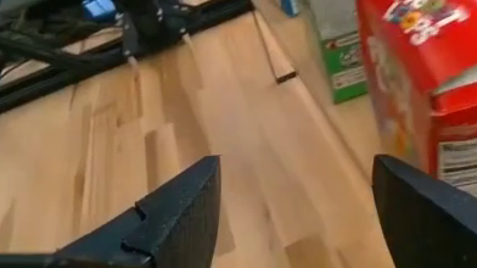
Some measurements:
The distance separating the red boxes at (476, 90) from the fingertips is 5 centimetres.
